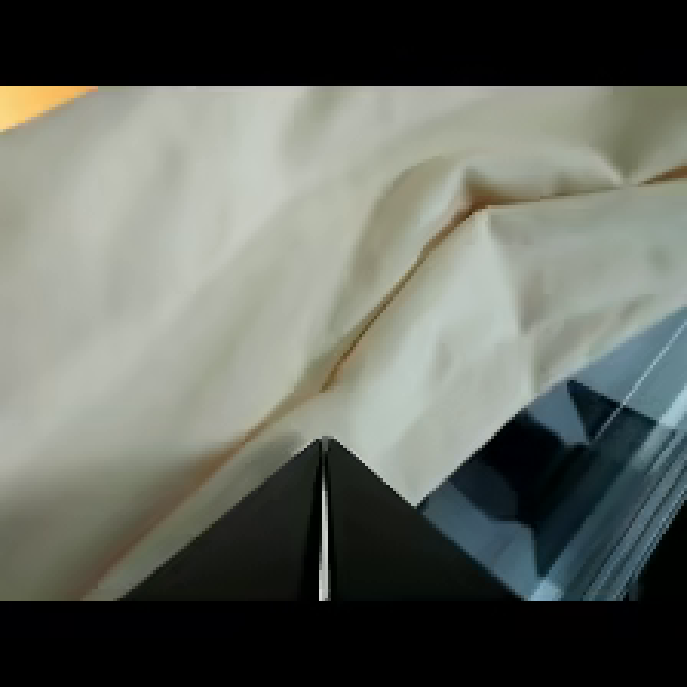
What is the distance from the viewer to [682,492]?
616mm

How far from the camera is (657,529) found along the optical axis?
1.950 ft

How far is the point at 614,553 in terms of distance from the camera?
560mm

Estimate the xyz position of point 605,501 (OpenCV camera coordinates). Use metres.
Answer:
(0.199, 0.102, 0.513)

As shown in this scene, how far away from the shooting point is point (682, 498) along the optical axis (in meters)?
0.61

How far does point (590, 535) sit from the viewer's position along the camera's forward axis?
516 millimetres

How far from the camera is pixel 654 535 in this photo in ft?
1.95

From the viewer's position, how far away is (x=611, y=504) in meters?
0.53

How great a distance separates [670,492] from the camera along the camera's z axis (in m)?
0.62

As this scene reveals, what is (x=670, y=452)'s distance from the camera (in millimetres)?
582
